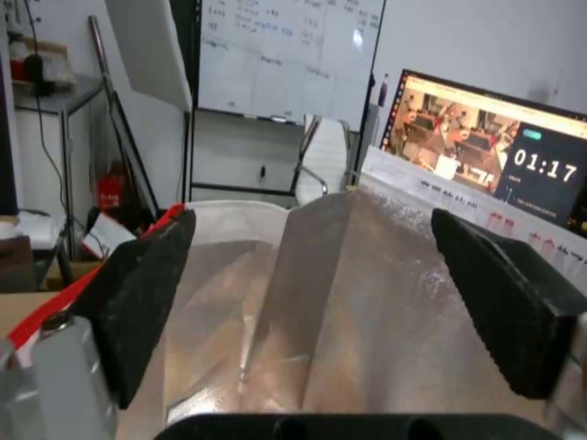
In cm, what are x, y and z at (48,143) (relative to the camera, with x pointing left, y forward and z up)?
(118.0, 142.1, 28.2)

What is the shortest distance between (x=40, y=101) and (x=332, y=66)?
7.333ft

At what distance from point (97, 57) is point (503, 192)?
2646 millimetres

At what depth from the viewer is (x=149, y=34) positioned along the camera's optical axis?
1350 millimetres

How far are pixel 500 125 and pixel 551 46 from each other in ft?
11.147

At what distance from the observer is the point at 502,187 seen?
3.306 ft

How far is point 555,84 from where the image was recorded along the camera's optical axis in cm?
350.0

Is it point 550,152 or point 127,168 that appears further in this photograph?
point 127,168

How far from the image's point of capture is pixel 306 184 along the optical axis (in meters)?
2.286

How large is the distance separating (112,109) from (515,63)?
400.0 centimetres

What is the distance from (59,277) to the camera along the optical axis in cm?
124.9

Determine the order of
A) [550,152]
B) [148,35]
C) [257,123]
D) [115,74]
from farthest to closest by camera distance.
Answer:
[257,123] > [115,74] > [148,35] > [550,152]

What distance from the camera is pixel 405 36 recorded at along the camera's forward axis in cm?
292.4

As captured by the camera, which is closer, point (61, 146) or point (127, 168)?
point (61, 146)

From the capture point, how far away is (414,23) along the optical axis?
290.0 cm

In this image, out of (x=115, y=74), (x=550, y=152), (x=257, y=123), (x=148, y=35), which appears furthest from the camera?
(x=257, y=123)

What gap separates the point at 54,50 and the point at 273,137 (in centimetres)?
177.5

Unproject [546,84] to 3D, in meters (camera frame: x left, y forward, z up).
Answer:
(-2.906, 3.467, 1.195)

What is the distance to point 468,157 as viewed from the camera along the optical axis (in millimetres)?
1054

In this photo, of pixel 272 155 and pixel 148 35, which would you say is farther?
pixel 272 155

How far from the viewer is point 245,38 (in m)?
2.504

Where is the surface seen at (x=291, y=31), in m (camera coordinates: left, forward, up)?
(0.037, 2.624, 1.252)

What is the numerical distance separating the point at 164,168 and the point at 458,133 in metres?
2.476
